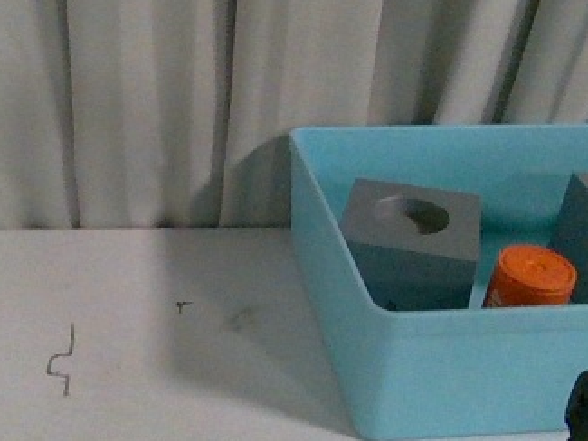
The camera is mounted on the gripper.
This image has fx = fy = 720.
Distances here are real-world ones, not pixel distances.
**How far from pixel (342, 317) is pixel (227, 201)? A rough figure will do. Spell it out.**
eight inches

**Please give distance of pixel (147, 194) from pixel (131, 340). A rough figure will do. Spell it out.**
six inches

**Farther one, pixel (227, 201) or pixel (420, 228)?**
pixel (227, 201)

